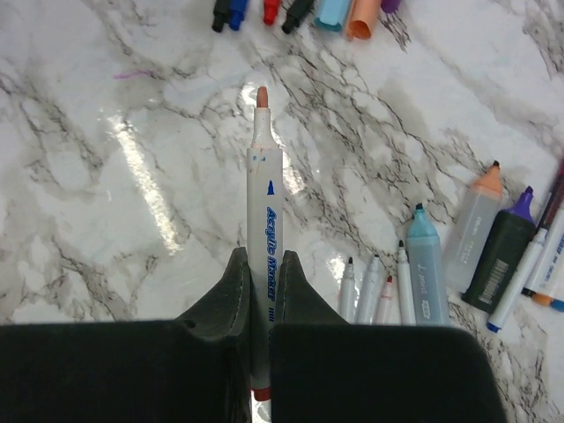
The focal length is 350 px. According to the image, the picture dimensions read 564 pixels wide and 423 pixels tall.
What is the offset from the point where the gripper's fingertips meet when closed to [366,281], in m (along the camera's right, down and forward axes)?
(0.068, 0.032, 0.112)

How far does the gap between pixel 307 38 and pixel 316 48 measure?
0.037 feet

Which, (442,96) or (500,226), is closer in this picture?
(500,226)

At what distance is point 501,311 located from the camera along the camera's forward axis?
249mm

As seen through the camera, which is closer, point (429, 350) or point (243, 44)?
point (429, 350)

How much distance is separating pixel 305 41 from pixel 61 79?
200 millimetres

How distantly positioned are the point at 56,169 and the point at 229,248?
5.92 inches

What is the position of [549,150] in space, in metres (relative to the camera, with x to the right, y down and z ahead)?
(0.210, -0.050, 0.271)

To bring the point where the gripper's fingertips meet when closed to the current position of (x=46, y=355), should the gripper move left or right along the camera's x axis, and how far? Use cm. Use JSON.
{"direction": "left", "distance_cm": 1.6}

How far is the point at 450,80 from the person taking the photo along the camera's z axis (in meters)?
0.276

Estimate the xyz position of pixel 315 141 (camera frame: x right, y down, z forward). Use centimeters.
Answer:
(2.4, -5.6, 27.1)

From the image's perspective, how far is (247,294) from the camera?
3.80 inches

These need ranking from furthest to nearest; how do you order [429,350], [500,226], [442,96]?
1. [442,96]
2. [500,226]
3. [429,350]

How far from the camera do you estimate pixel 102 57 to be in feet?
0.912

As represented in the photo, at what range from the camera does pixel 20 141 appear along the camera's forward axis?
27.2 centimetres

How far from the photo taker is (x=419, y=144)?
27.1cm

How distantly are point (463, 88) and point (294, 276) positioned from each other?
0.247m

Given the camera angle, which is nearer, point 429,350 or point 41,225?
point 429,350

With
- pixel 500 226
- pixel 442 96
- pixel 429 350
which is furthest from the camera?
pixel 442 96

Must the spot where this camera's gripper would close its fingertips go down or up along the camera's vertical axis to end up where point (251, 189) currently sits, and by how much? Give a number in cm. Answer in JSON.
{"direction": "up", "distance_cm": 2.8}

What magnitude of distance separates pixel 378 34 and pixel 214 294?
266mm

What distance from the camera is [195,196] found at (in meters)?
0.268

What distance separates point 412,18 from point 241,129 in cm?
16.8

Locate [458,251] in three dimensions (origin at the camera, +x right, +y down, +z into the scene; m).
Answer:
(0.126, 0.028, 0.249)

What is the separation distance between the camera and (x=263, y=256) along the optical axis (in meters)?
0.118

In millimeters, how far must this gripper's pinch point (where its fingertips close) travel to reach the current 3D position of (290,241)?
116

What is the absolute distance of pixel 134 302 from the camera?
260 millimetres
